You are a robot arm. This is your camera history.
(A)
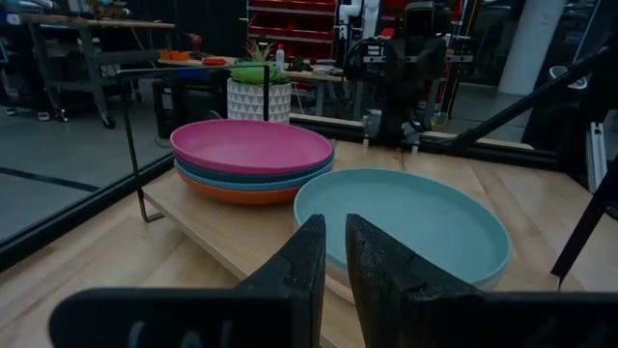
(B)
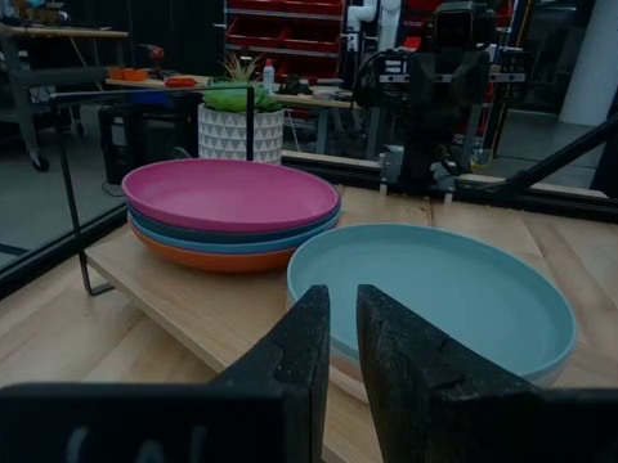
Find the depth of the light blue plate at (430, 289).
Approx. 338 millimeters
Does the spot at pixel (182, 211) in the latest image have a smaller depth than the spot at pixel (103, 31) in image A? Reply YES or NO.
YES
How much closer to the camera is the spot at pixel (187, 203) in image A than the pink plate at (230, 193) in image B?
97 millimeters
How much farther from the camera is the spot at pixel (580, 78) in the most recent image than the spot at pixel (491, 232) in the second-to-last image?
3314 millimeters
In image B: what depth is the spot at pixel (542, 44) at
Approx. 3647 millimeters
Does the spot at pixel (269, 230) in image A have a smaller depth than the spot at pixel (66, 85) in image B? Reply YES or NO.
YES
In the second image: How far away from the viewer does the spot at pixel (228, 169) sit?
Approx. 478 millimeters
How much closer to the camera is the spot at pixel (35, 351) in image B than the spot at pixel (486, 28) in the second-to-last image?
3302 millimeters
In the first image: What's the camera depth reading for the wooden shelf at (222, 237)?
Approx. 309 millimeters
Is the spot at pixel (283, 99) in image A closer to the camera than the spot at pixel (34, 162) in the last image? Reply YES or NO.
YES
